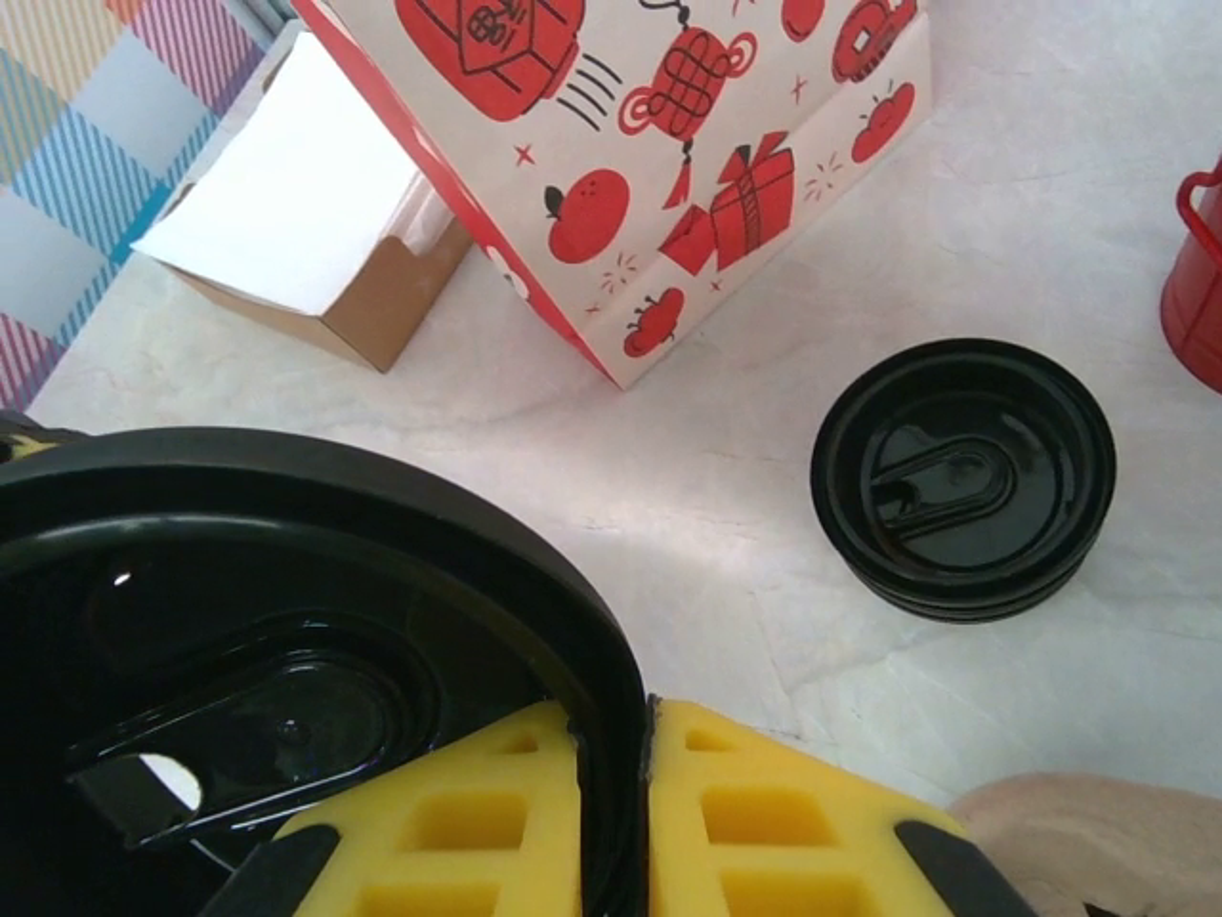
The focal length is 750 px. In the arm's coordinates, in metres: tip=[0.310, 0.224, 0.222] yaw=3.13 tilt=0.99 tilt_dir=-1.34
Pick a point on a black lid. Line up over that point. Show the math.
Black lid: pixel (289, 669)
Going straight down, the gripper lands at: (614, 744)
Error right in the image ~ -0.041 m
Error up in the image ~ 0.010 m
Image right, in the arm's axes = (cos(yaw), sin(yaw)) = (cos(3.13), sin(3.13)) = (-1.000, 0.012)
Image up, in the arm's axes = (-sin(yaw), cos(yaw)) = (-0.012, -1.000)
Move = error right * image right + error up * image up = -0.041 * (-1.000, 0.012) + 0.010 * (-0.012, -1.000) = (0.041, -0.010) m
Target = tip + move = (0.310, 0.224) + (0.041, -0.010) = (0.351, 0.214) m
Length of the move = sqrt(0.041**2 + (-0.010)**2) = 0.042 m
Lined up to begin with (within 0.02 m)? 0.042 >= 0.02, so no
